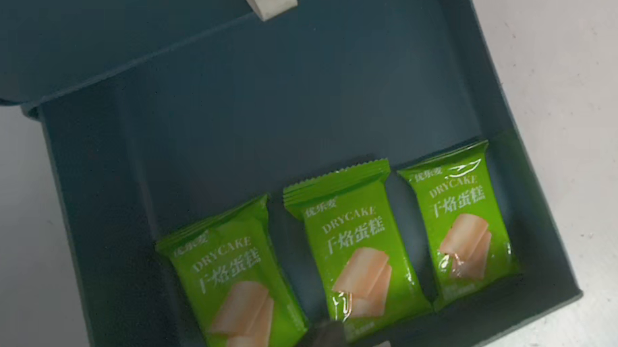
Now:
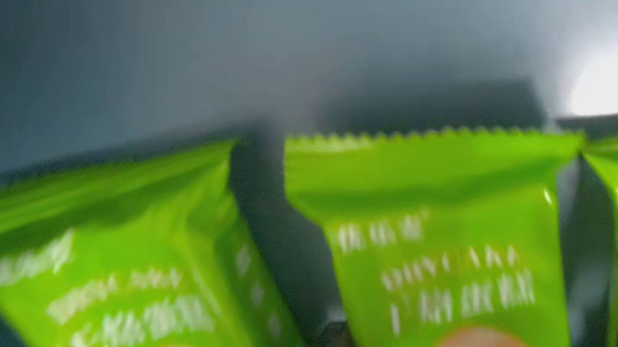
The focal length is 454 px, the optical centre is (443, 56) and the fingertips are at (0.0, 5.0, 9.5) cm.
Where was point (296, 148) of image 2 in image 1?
[288, 190]
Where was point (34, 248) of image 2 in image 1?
[191, 240]
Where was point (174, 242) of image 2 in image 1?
[247, 225]
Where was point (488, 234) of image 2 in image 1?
[361, 202]
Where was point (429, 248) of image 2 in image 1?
[339, 212]
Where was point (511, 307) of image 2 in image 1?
[375, 233]
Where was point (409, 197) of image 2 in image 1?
[330, 195]
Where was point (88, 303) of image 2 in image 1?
[209, 261]
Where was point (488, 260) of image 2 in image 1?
[363, 214]
